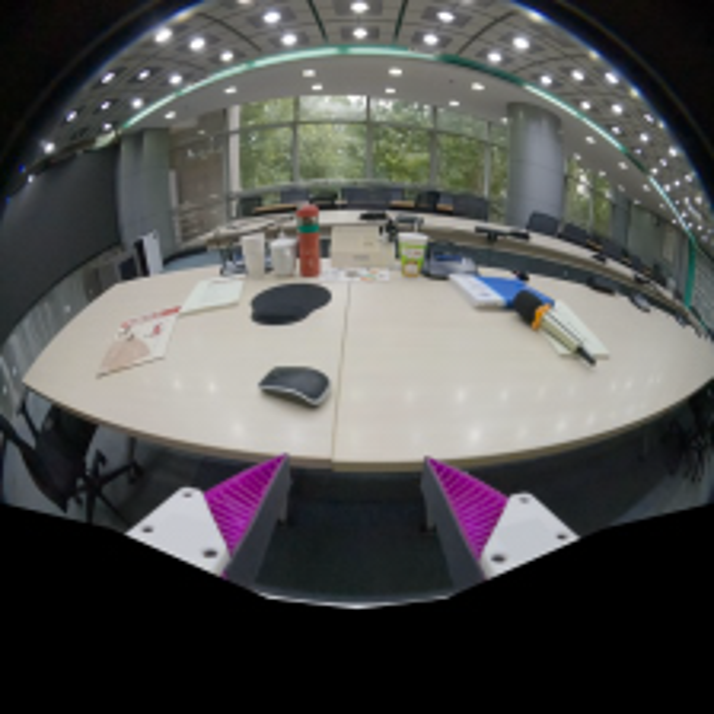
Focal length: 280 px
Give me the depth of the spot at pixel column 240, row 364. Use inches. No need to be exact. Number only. 19
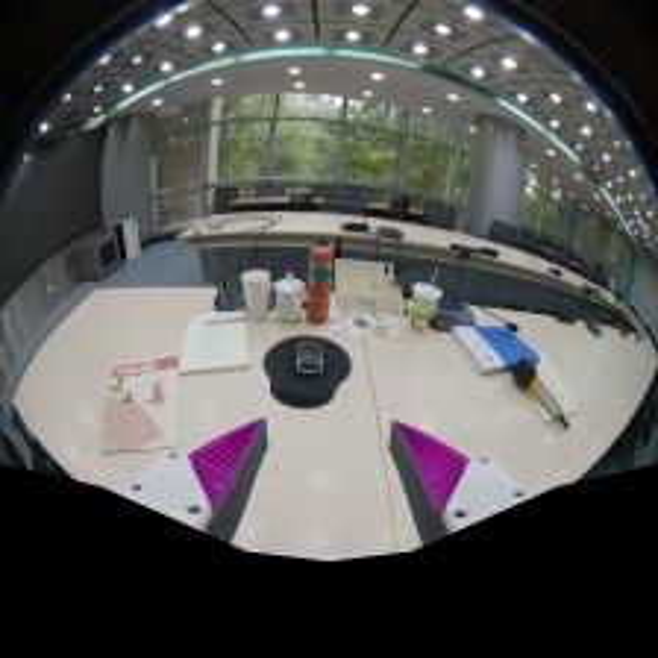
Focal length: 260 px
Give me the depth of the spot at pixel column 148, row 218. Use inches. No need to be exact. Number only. 158
